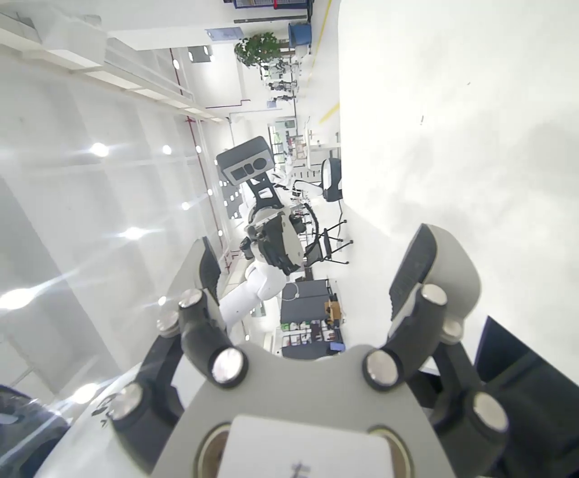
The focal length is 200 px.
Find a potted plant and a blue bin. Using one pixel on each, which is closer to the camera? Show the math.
Potted plant: at (258, 49), depth ≈ 434.3 cm
Blue bin: at (300, 34), depth ≈ 389.0 cm
Comparison: 389.0 < 434.3
Answer: blue bin
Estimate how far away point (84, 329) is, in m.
3.864
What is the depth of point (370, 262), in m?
2.443
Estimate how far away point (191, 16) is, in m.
3.536
